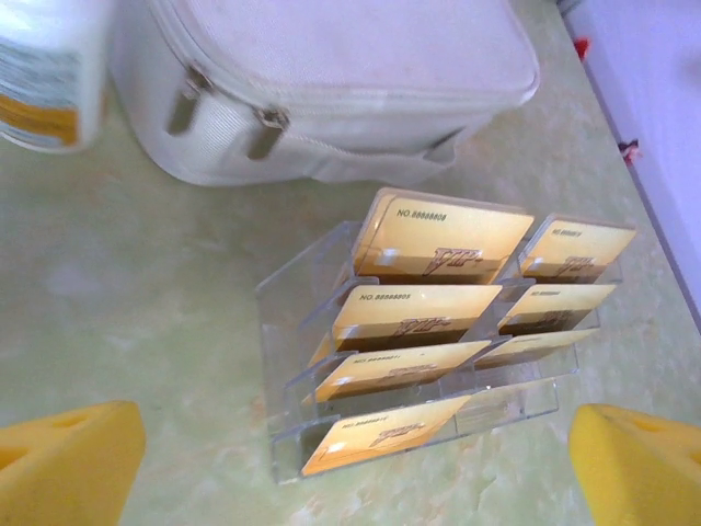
Prompt: Which side of the credit cards at pixel (439, 236), right or left from the camera's view, can a gripper come in from sideways with no risk of bumping the bottle at pixel (43, 56)?
A: right B: left
Response: A

Prompt: Which way does the bottle at pixel (43, 56) travel if it's shoved outward, away from the photo's middle, left or right?
A: right B: left
Response: B

